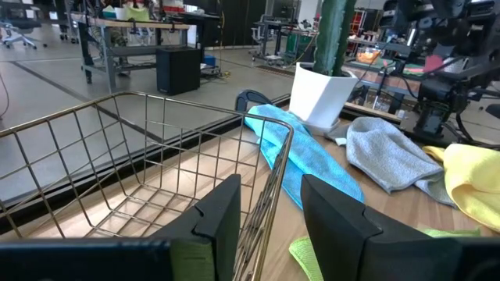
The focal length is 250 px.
What's the sideways correction so the jaws line up with the lime green towel near (301, 249)? Right 4.2 cm.
Is the cloth near (391, 159) less than 100 cm from where the fingers end? True or false? True.
What's the sideways correction so the jaws line up with the yellow towel near (476, 196)? Right 32.2 cm.
L/R offset to the blue towel near (311, 161) from the tips? Right 9.0 cm.
What's the approach distance from the fingertips to the lime green towel near (301, 249)? 12.0 cm.
